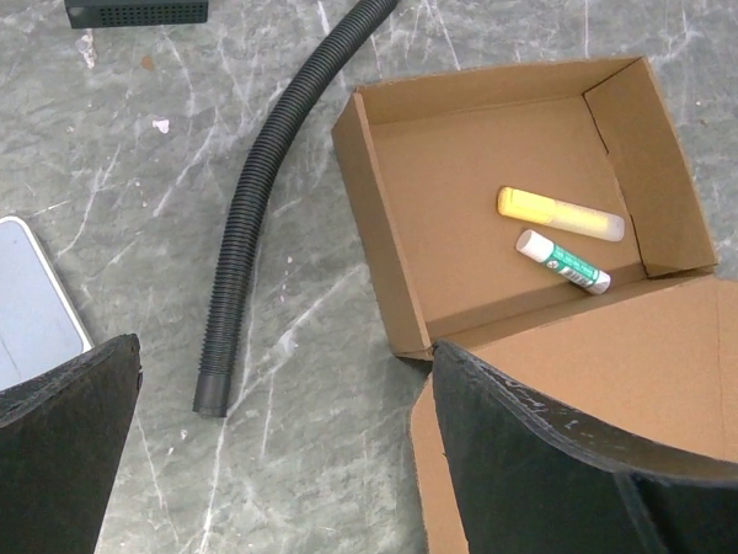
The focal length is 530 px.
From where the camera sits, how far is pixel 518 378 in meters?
0.378

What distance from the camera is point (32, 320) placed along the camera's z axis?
0.305 m

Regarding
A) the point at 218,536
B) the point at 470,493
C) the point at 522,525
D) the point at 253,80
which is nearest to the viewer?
the point at 522,525

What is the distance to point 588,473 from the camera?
7.1 centimetres

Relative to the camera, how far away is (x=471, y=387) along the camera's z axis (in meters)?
0.117

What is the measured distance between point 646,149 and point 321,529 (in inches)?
15.87

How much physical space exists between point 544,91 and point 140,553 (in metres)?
0.474

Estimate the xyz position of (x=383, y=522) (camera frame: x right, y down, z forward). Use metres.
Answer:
(0.009, 0.176, 0.381)

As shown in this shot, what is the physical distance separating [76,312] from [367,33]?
0.310m

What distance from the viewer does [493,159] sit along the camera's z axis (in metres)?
0.465

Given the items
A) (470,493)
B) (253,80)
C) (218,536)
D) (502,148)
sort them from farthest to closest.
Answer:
1. (502,148)
2. (253,80)
3. (218,536)
4. (470,493)

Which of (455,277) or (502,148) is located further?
(502,148)

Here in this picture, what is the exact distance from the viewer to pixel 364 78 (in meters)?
0.441

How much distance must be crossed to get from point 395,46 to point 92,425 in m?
0.423

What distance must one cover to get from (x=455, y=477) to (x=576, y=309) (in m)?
0.317

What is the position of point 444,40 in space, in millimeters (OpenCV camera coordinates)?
(64, -206, 475)

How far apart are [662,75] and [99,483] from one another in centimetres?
61.0

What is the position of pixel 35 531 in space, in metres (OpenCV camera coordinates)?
(-0.058, 0.044, 0.085)

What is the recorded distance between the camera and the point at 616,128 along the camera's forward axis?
0.493m

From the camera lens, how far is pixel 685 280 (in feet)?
1.464

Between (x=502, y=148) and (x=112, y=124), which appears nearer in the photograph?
(x=112, y=124)

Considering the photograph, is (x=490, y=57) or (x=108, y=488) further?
(x=490, y=57)

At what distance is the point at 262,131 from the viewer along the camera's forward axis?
15.17 inches
